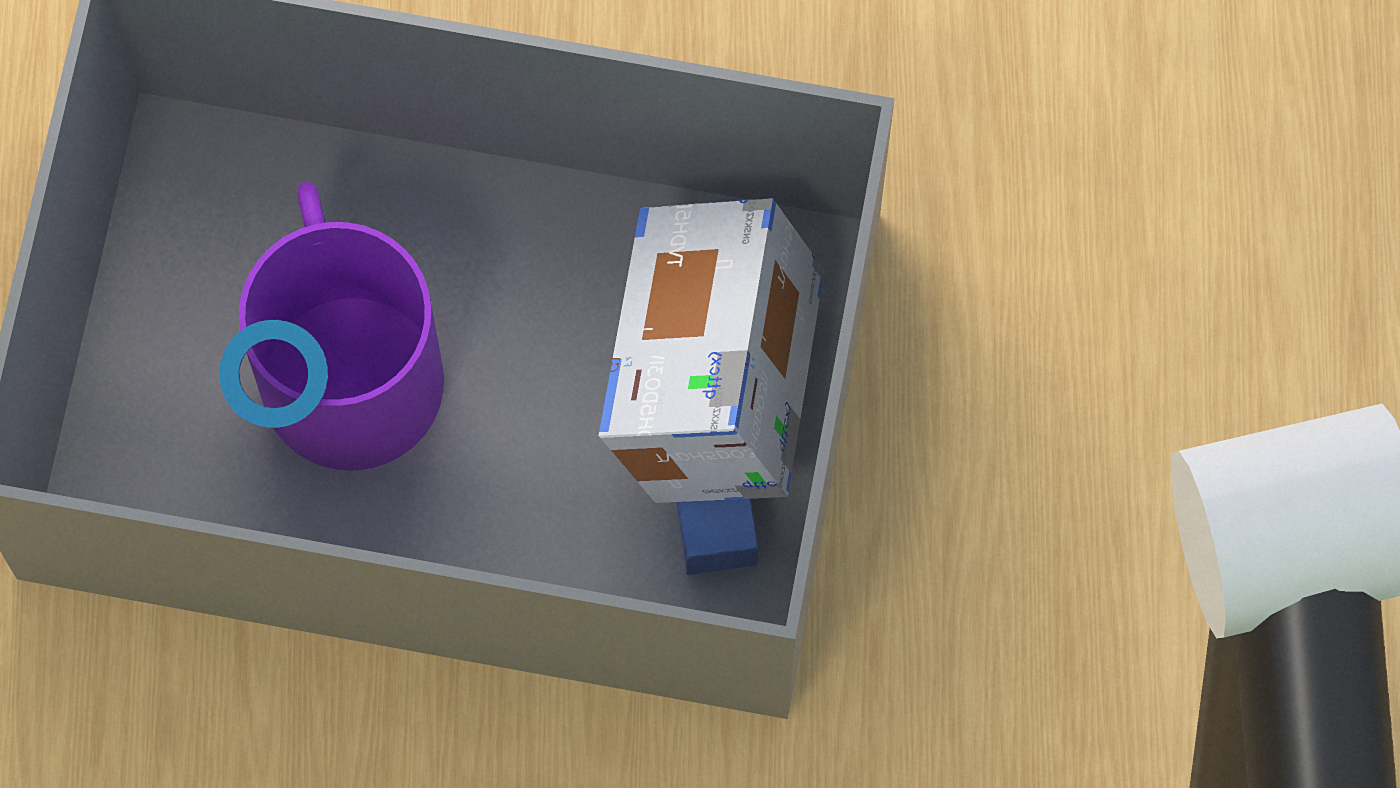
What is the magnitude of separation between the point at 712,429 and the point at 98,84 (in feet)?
1.115

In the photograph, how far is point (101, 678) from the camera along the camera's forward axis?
7.218 feet

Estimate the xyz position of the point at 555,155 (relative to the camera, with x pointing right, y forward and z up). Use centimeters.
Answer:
(-7.1, 225.5, 11.8)

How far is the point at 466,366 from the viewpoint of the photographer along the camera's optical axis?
7.351 ft

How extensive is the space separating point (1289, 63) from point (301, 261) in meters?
0.510

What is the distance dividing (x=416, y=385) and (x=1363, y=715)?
697 mm

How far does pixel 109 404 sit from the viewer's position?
7.333ft

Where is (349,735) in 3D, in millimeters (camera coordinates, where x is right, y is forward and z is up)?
(-168, 2192, -164)

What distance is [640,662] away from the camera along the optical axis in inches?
84.05

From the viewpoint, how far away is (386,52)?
2.156 meters

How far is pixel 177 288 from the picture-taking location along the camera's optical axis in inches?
88.65

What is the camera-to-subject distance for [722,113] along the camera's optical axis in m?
2.151

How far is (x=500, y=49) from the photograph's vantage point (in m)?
2.123

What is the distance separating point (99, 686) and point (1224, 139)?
618mm
